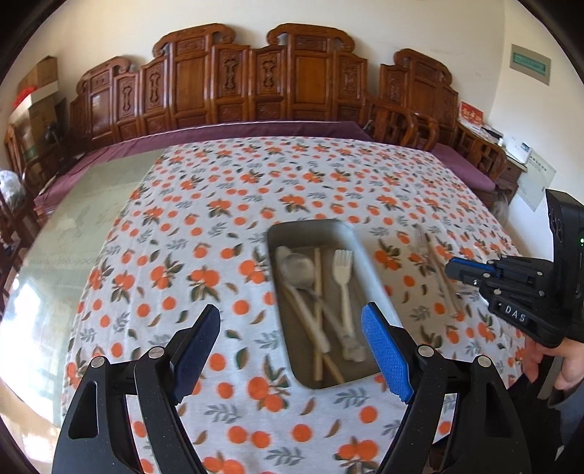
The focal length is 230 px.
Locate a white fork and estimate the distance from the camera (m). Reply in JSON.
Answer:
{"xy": [342, 270], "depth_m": 0.305}

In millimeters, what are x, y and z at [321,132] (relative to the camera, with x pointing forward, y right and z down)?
(1025, 150, -586)

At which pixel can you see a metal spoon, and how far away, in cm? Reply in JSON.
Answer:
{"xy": [299, 267], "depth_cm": 29.0}

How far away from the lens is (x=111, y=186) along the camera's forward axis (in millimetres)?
460

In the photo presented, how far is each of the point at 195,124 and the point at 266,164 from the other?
37.27 inches

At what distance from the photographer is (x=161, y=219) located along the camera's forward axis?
37.1cm

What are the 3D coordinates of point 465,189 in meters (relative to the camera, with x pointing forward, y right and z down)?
(0.564, 0.579, -0.197)

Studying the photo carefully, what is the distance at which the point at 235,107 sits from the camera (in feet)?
3.567

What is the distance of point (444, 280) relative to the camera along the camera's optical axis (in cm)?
31.2

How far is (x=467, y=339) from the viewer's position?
0.239 m

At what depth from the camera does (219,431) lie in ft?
0.540

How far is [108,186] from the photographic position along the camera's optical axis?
0.461 m

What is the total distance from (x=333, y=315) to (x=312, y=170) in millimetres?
368

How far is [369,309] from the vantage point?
0.113m

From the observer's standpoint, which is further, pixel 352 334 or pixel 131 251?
pixel 131 251

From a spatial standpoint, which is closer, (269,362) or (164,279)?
(269,362)

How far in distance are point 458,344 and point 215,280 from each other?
0.362 metres

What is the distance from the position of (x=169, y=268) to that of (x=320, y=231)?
9.14 inches

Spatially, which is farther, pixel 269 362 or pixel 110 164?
pixel 110 164

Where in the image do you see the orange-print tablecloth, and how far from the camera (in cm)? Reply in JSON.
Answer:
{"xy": [219, 204], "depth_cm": 40.7}
